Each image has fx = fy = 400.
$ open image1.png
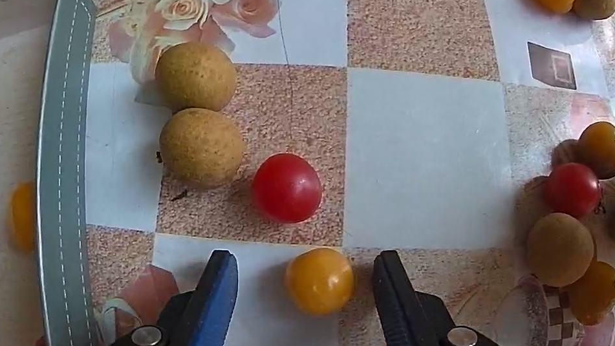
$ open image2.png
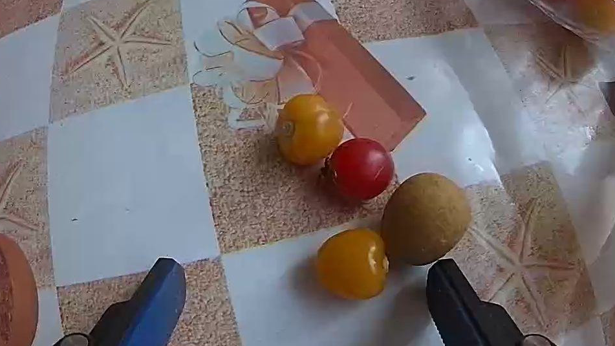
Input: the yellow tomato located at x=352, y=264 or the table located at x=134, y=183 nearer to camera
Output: yellow tomato
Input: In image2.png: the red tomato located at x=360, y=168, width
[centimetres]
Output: 2.0
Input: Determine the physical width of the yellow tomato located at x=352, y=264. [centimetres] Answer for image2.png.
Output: 2.1
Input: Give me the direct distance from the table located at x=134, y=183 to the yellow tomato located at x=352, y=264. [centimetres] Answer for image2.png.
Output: 8.0
